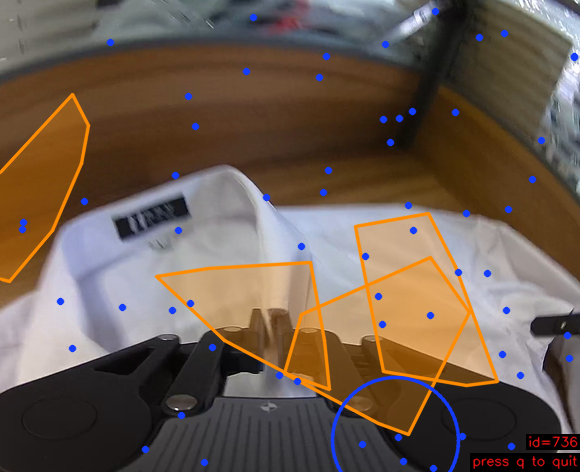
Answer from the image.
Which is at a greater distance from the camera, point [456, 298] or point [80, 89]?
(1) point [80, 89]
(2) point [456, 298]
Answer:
(2)
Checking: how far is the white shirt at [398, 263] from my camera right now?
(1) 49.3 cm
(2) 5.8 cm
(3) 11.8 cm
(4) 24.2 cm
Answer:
(4)
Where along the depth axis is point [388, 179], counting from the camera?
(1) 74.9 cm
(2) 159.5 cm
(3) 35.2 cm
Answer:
(3)
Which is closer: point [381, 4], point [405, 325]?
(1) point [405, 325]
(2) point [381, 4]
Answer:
(1)
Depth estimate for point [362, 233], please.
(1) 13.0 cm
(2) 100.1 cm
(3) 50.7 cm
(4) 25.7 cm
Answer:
(4)
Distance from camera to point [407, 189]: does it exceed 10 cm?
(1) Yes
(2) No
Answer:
(1)
